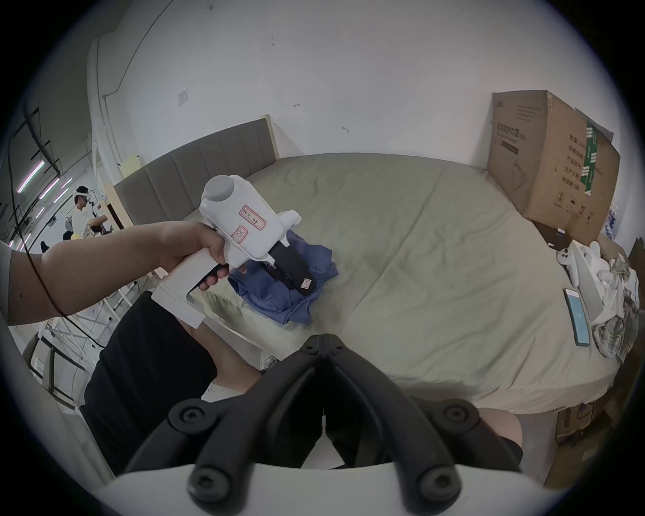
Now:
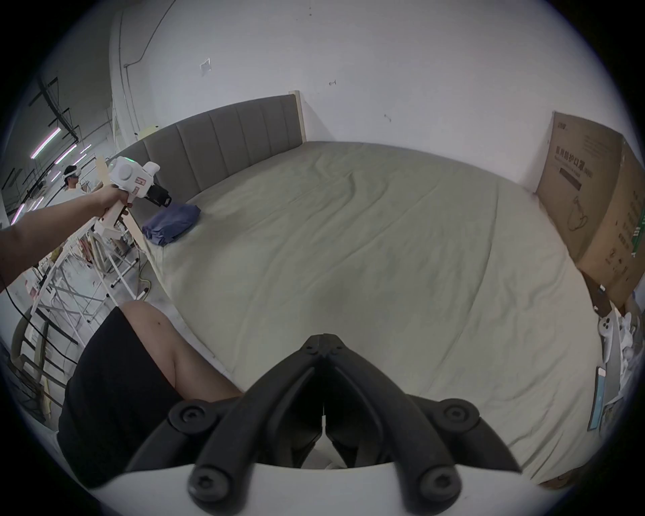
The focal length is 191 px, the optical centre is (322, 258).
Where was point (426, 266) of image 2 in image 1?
[366, 229]
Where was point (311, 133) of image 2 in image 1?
[283, 150]
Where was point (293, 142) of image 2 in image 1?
[268, 160]
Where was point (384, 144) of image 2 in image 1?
[346, 152]
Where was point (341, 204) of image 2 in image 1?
[308, 202]
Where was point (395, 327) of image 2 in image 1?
[344, 264]
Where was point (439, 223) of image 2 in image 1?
[381, 203]
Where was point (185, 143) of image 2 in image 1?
[179, 169]
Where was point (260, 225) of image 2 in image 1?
hidden
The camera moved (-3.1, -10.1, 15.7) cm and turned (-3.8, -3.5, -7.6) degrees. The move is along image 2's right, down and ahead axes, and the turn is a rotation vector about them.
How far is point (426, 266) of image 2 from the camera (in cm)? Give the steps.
Match in image 1: (366, 229)
Lens distortion: too large to triangulate
Depth by eye ≈ 30.7 cm
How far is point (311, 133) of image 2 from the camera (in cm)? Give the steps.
Match in image 1: (283, 150)
Lens distortion: too large to triangulate
Depth by eye ≈ 115.0 cm
